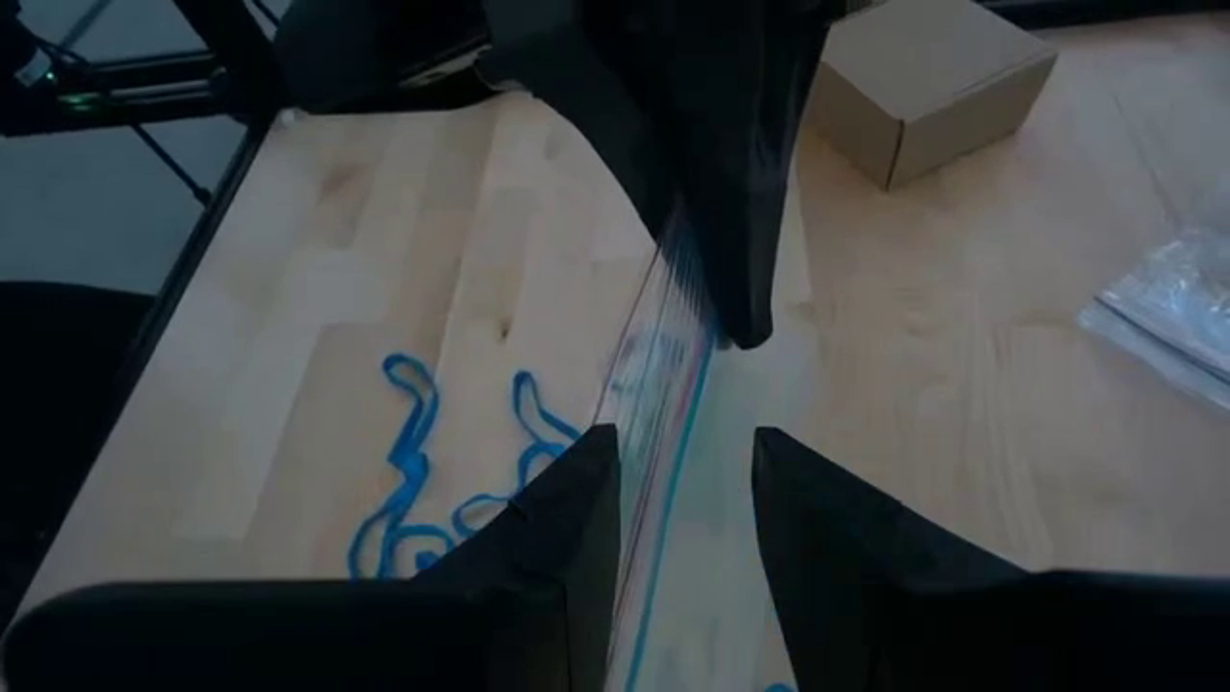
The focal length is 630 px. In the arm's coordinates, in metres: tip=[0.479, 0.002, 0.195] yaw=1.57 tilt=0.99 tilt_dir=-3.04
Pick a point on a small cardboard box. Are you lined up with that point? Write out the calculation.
Small cardboard box: at (933, 74)
Going straight down, the gripper lands at: (710, 655)
Error right in the image ≈ 0.151 m
Error up in the image ≈ 0.287 m
Image right, in the arm's axes = (cos(yaw), sin(yaw)) = (cos(1.57), sin(1.57)) = (0.001, 1.000)
Image up, in the arm's axes = (-sin(yaw), cos(yaw)) = (-1.000, 0.001)
Move = error right × image right + error up × image up = 0.151 × (0.001, 1.000) + 0.287 × (-1.000, 0.001) = (-0.287, 0.151) m
New position = tip + move = (0.479, 0.002) + (-0.287, 0.151) = (0.192, 0.153) m
Length of the move = √((-0.287)² + 0.151²) = 0.324 m
Lined up (within 0.02 m)? 0.324 ≥ 0.02, so no
